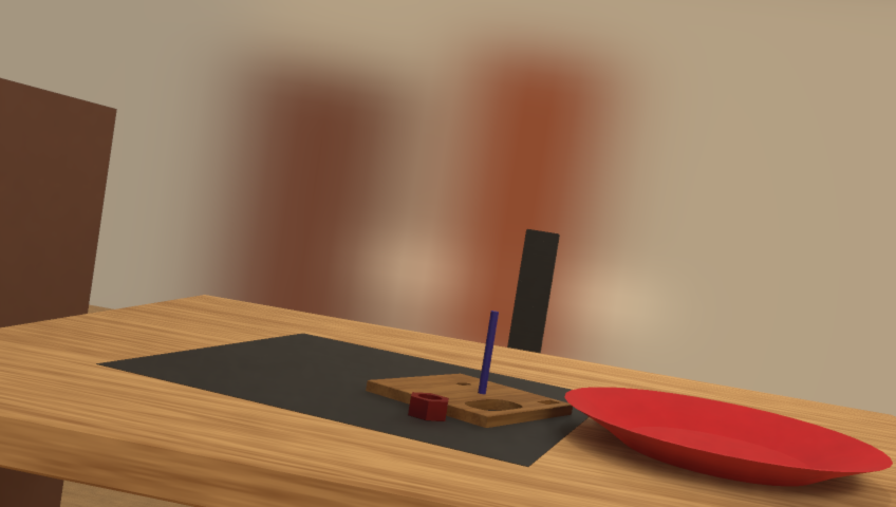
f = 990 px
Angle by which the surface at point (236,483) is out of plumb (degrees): 0°
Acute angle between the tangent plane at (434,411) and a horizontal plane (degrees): 90°
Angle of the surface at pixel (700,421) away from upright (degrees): 69°
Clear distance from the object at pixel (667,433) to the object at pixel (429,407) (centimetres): 8.3 cm
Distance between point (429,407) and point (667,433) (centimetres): 19.0 cm
